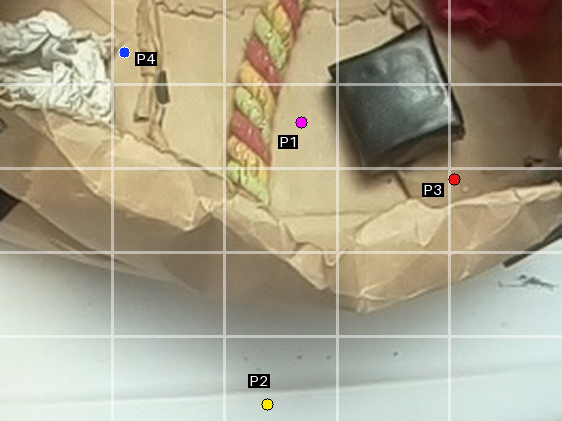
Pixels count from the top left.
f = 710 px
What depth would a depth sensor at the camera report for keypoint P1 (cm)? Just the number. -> 30.1
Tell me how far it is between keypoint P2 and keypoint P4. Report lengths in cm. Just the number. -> 15.7
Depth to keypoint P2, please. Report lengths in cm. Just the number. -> 27.7
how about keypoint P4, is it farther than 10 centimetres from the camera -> Yes.
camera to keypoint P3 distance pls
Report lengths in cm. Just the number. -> 30.0
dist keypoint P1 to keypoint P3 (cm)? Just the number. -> 6.6
